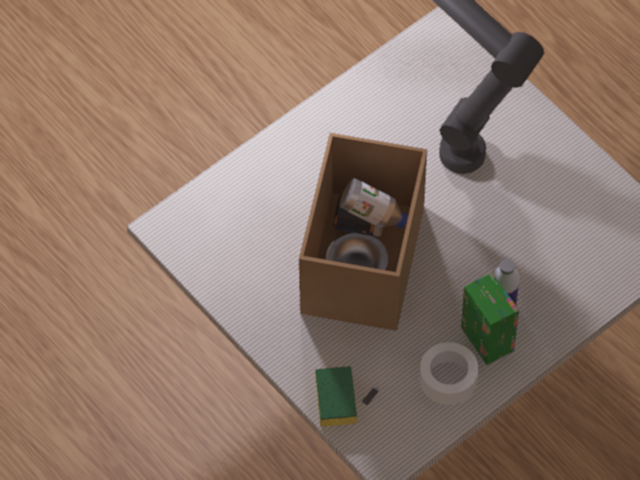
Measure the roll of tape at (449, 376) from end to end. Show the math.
Physical span ~ 12.4 cm
Edges: (449, 342), (449, 404)
Apparent span = 404 - 342 = 62 px
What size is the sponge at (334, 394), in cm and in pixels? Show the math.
Physical span ~ 11.5 cm
Edges: (332, 368), (338, 424)
Apparent span = sqrt((338 - 332)**2 + (424 - 368)**2) = 56 px
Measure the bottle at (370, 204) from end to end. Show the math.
Physical span ~ 14.0 cm
Edges: (344, 191), (405, 222)
Apparent span = sqrt((405 - 344)**2 + (222 - 191)**2) = 68 px
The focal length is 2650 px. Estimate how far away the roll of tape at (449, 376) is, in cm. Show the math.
Distance from the camera = focal length * physical span / apparent span = 2650 * 12.4 / 62 = 530.0 cm
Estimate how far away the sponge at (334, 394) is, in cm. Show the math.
Distance from the camera = focal length * physical span / apparent span = 2650 * 11.5 / 56 = 544.2 cm
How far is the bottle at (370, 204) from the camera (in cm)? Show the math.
Distance from the camera = focal length * physical span / apparent span = 2650 * 14.0 / 68 = 545.6 cm
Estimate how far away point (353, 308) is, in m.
5.29
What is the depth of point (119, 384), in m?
6.02
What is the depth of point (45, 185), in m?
6.29
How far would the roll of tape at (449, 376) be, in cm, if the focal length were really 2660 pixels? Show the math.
Distance from the camera = focal length * physical span / apparent span = 2660 * 12.4 / 62 = 532.0 cm
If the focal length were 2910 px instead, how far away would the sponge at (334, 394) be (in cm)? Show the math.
Distance from the camera = focal length * physical span / apparent span = 2910 * 11.5 / 56 = 597.6 cm
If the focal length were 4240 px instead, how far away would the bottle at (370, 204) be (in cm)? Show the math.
Distance from the camera = focal length * physical span / apparent span = 4240 * 14.0 / 68 = 872.9 cm
